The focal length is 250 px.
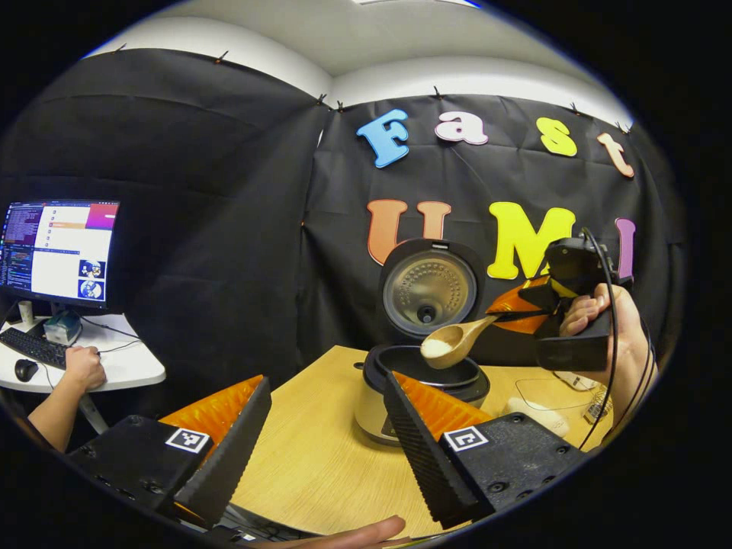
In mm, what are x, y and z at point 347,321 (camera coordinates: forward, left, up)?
(912, 69, -205)

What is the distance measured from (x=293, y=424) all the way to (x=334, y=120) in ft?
4.746

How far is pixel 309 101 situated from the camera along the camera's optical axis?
0.945 meters

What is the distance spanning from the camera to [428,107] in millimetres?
876

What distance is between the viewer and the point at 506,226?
0.705m

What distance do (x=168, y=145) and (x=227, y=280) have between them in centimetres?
60.5

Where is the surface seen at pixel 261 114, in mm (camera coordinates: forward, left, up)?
(743, 413, 785)

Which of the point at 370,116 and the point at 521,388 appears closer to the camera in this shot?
the point at 521,388

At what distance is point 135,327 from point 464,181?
1286mm

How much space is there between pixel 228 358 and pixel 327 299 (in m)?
0.477

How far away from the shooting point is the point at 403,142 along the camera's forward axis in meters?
0.915

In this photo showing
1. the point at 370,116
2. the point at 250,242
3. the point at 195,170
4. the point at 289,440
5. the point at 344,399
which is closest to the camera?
the point at 289,440

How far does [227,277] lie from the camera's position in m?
0.747

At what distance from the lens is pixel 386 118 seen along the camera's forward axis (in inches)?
37.46

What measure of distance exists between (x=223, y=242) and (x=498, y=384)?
40.07 inches

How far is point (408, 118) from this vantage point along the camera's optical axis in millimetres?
913

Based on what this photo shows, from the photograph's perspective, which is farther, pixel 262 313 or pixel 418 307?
pixel 262 313

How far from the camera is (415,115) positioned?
900 millimetres

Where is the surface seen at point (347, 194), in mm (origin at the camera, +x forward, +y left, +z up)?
(964, 71, 381)

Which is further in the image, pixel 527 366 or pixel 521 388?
pixel 527 366

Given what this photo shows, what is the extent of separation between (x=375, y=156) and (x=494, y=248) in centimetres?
67.1

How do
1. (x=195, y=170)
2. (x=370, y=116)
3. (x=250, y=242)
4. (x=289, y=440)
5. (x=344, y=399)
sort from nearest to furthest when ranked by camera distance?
(x=289, y=440)
(x=344, y=399)
(x=195, y=170)
(x=250, y=242)
(x=370, y=116)

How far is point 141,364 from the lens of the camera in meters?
0.289
